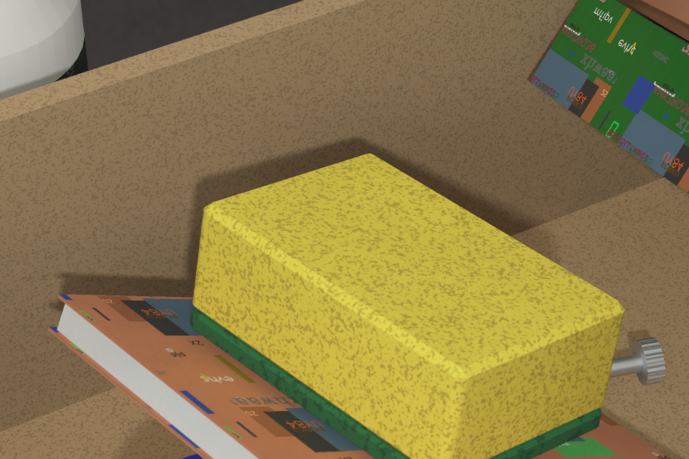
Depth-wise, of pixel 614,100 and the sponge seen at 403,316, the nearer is the sponge seen at 403,316.
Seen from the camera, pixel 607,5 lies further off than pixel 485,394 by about 14 cm.
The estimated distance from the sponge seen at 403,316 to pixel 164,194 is 13 cm.
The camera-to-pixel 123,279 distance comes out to 68 cm.
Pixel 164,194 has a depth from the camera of 67 cm.
